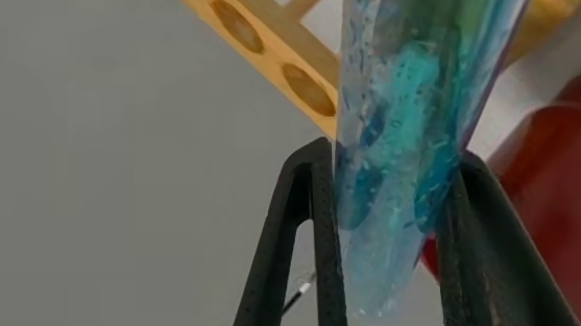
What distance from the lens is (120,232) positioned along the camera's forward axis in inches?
15.99

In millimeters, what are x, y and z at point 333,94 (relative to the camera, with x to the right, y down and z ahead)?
(13, -20, 199)

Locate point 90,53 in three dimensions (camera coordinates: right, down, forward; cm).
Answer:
(-12.2, -6.7, 42.2)

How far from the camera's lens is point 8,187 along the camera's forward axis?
1.323ft

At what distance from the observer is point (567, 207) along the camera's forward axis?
20.7 centimetres

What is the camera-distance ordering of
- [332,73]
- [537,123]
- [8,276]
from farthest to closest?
[8,276]
[537,123]
[332,73]

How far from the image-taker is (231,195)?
417 millimetres

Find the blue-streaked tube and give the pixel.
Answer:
(434, 36)

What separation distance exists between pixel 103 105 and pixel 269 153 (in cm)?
10.5

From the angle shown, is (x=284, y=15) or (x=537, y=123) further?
(x=537, y=123)

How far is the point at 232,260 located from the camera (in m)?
0.41

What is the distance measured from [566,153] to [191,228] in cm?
24.9

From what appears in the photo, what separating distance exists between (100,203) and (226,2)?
22.6cm

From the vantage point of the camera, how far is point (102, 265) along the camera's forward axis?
402mm

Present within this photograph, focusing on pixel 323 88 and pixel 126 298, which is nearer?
pixel 323 88

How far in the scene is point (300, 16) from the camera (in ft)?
0.79

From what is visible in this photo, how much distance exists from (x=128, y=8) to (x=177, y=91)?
0.198 feet

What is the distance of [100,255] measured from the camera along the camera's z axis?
0.40m
